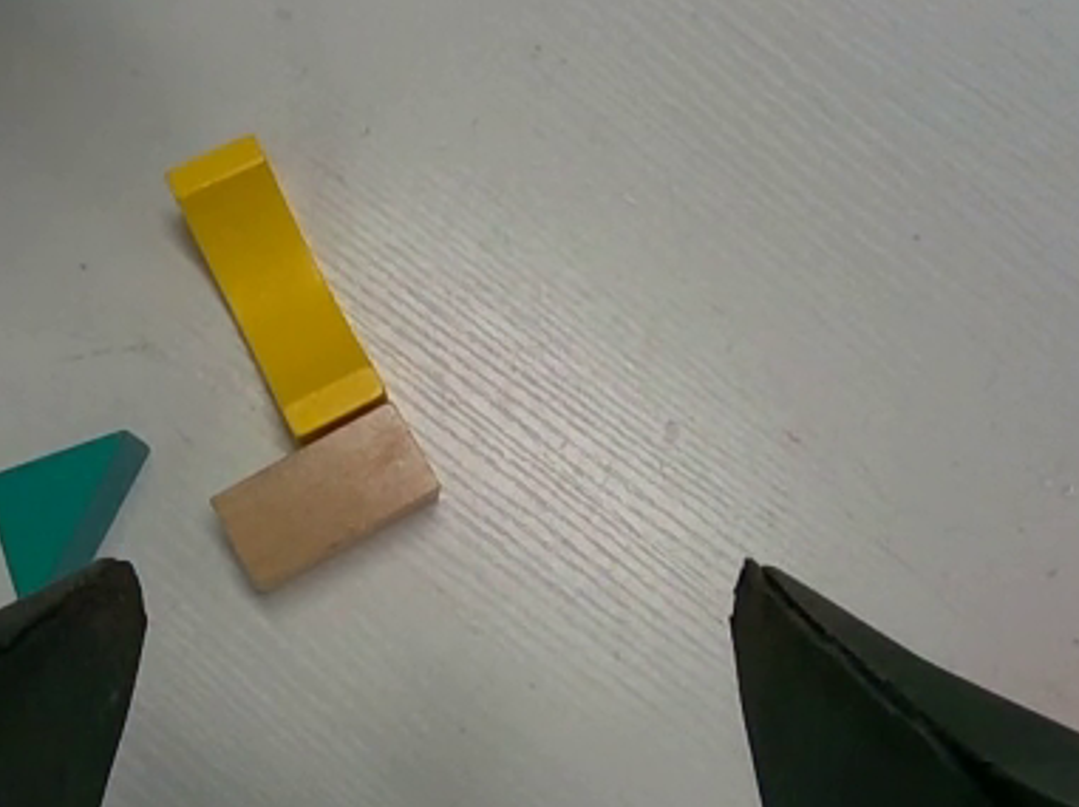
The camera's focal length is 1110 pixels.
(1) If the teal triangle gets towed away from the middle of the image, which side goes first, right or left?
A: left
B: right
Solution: A: left
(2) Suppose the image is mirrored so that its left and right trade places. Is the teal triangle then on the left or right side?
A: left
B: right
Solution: B: right
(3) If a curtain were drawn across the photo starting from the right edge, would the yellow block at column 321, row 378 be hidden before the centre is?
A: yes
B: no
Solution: B: no
